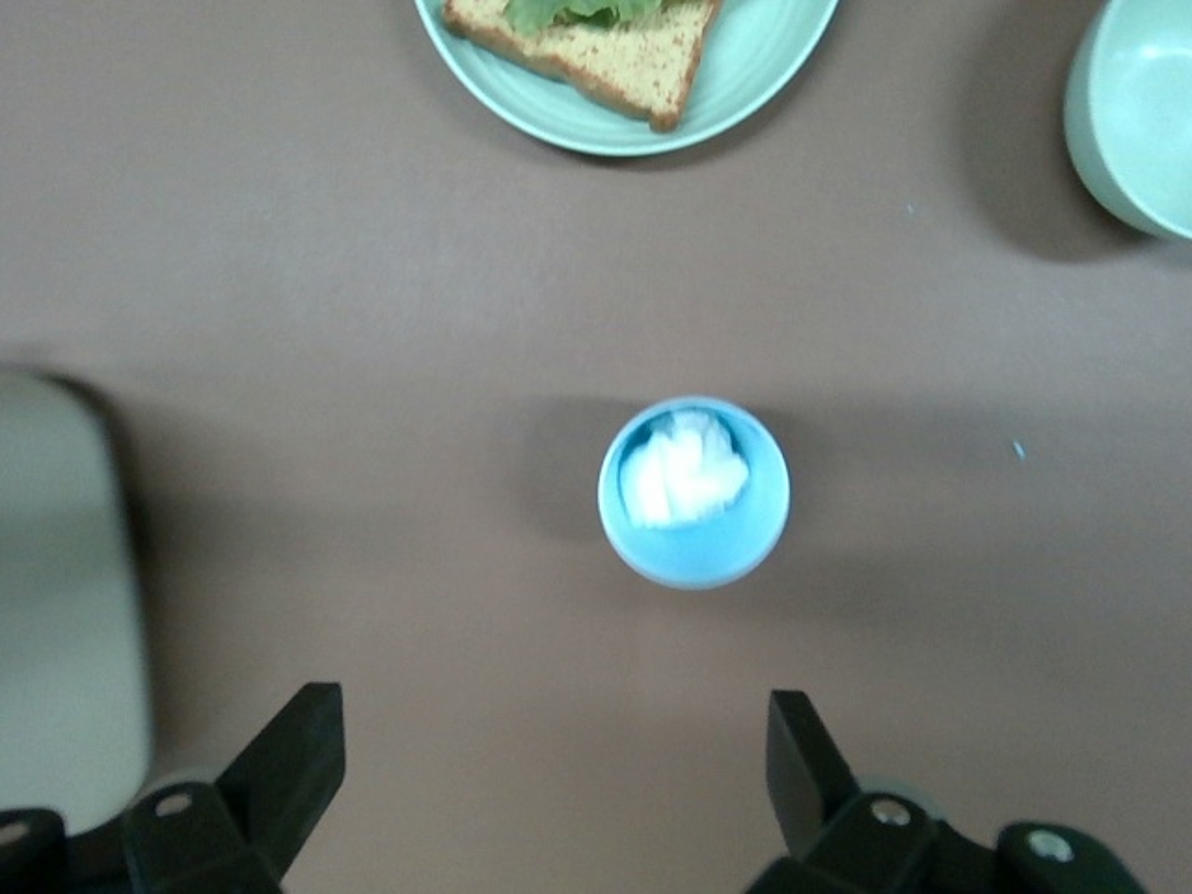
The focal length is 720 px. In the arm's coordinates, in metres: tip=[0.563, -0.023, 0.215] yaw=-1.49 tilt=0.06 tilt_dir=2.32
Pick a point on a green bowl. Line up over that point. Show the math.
Green bowl: at (1127, 103)
Going straight down, the gripper lands at: (602, 521)
Error right in the picture ≈ 0.242 m
Error up in the picture ≈ 0.195 m
Picture right, in the arm's axes = (cos(yaw), sin(yaw)) = (cos(-1.49), sin(-1.49)) = (0.081, -0.997)
Picture up, in the arm's axes = (-sin(yaw), cos(yaw)) = (0.997, 0.081)
Move = error right × picture right + error up × picture up = 0.242 × (0.081, -0.997) + 0.195 × (0.997, 0.081) = (0.214, -0.225) m
New position = tip + move = (0.563, -0.023) + (0.214, -0.225) = (0.777, -0.248) m
Length of the move = √(0.214² + (-0.225)²) = 0.311 m
Lined up before the move (within 0.02 m)? 0.311 ≥ 0.02, so no
